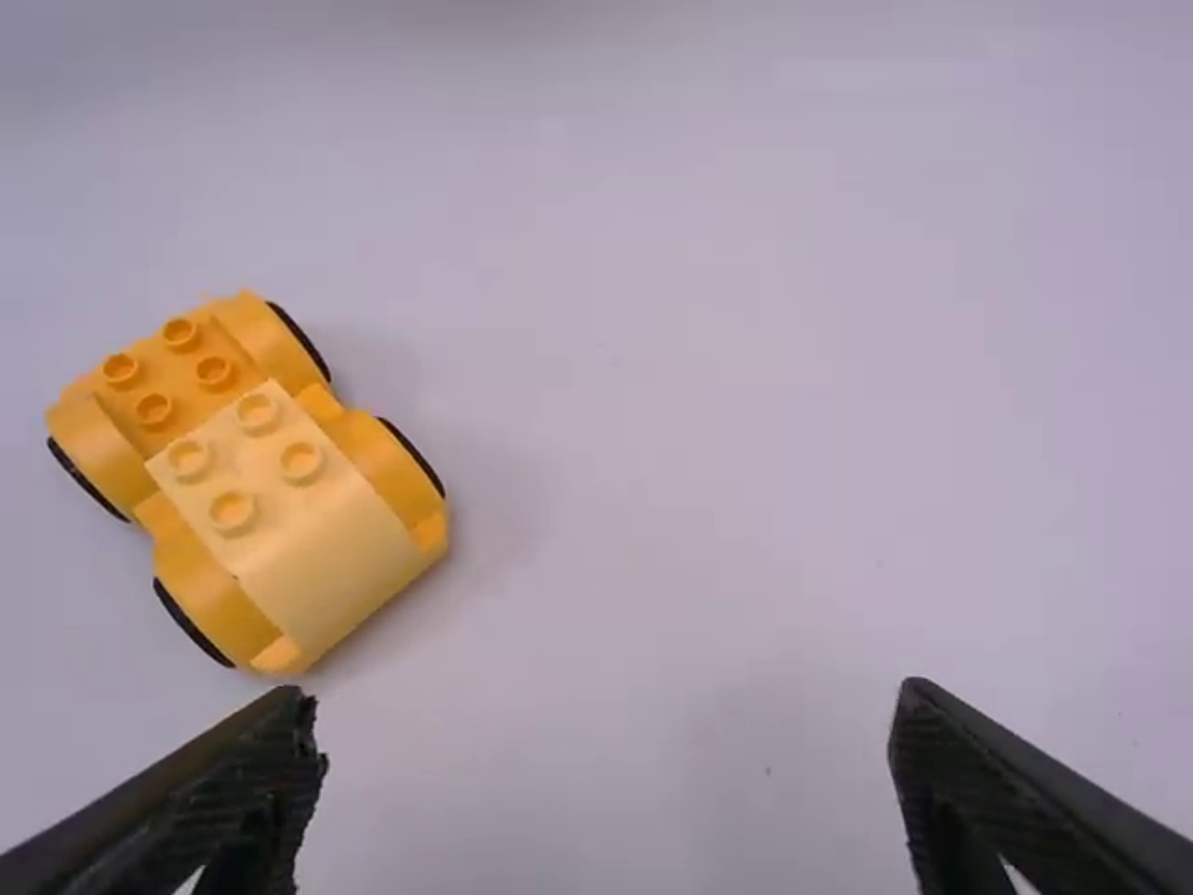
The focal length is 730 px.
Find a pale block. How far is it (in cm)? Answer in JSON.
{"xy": [289, 506], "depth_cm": 14.9}
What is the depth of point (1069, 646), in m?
0.18
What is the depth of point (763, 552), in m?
0.19
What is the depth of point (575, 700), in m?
0.17
